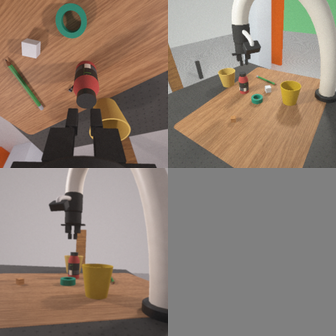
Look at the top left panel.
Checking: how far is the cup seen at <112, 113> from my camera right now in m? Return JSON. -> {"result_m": 0.248}
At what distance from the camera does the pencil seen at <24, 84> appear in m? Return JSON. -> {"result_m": 0.275}
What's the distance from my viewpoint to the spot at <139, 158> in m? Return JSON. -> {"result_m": 1.949}
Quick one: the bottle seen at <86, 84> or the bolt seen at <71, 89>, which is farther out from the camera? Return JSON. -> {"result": "bolt"}
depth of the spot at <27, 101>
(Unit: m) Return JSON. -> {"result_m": 0.315}
